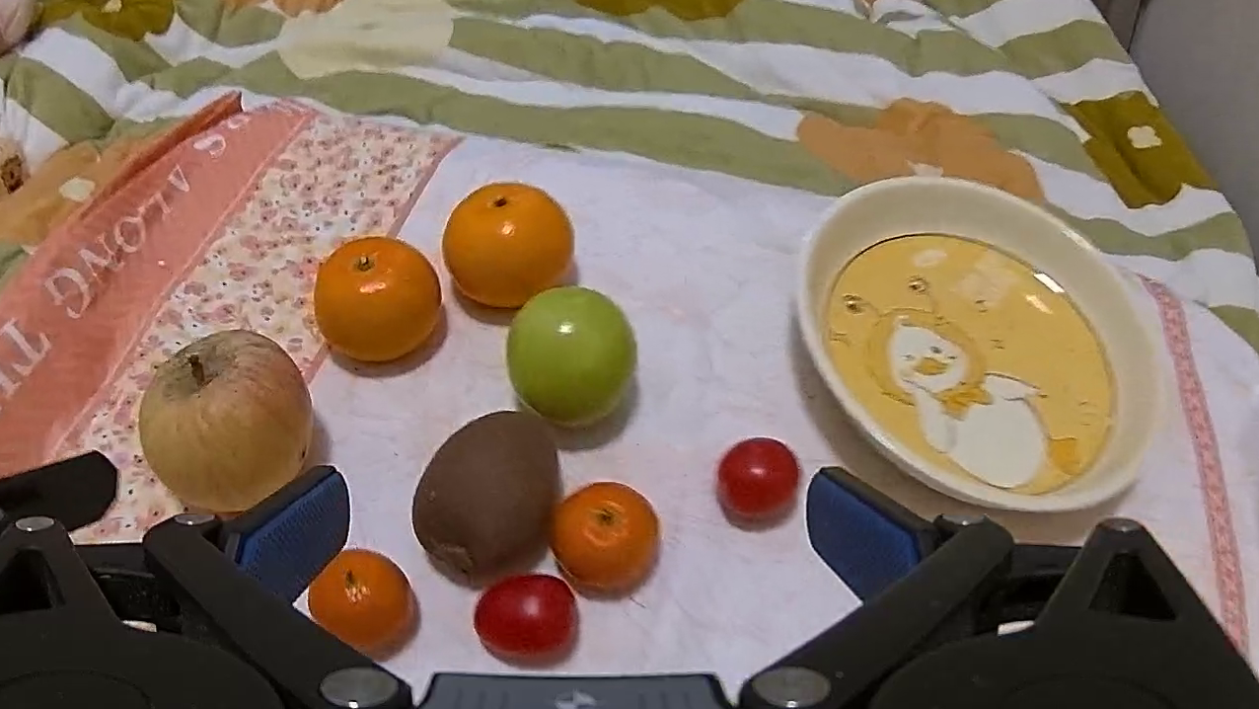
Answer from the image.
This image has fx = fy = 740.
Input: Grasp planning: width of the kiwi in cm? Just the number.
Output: 5.7
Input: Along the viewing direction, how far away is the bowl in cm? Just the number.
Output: 31.5
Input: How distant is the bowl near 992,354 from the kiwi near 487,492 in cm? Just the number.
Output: 24.5
